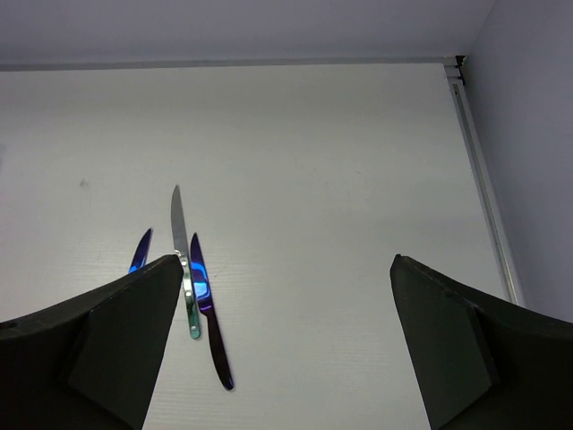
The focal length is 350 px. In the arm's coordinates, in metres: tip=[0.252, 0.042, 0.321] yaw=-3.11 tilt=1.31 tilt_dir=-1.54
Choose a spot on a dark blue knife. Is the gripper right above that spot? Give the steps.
Dark blue knife: pixel (201, 287)
Where the gripper would land: (292, 344)
Error right in the picture ≈ -0.121 m
Error up in the picture ≈ 0.073 m
Picture right, in the arm's axes = (cos(yaw), sin(yaw)) = (cos(-3.11), sin(-3.11)) = (-1.000, -0.032)
Picture up, in the arm's axes = (-sin(yaw), cos(yaw)) = (0.032, -1.000)
Move = error right × picture right + error up × picture up = -0.121 × (-1.000, -0.032) + 0.073 × (0.032, -1.000) = (0.123, -0.069) m
Target = tip + move = (0.252, 0.042) + (0.123, -0.069) = (0.375, -0.027) m
Distance to move = √(0.123² + (-0.069)²) = 0.141 m
Lined up (within 0.02 m)? 0.141 ≥ 0.02, so no
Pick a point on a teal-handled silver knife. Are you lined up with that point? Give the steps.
Teal-handled silver knife: pixel (177, 219)
Where the gripper would land: (292, 344)
Error right in the picture ≈ -0.167 m
Error up in the picture ≈ 0.174 m
Picture right, in the arm's axes = (cos(yaw), sin(yaw)) = (cos(-3.11), sin(-3.11)) = (-1.000, -0.032)
Picture up, in the arm's axes = (-sin(yaw), cos(yaw)) = (0.032, -1.000)
Move = error right × picture right + error up × picture up = -0.167 × (-1.000, -0.032) + 0.174 × (0.032, -1.000) = (0.173, -0.169) m
Target = tip + move = (0.252, 0.042) + (0.173, -0.169) = (0.425, -0.127) m
Distance to move = √(0.173² + (-0.169)²) = 0.242 m
Lined up (within 0.02 m)? 0.242 ≥ 0.02, so no
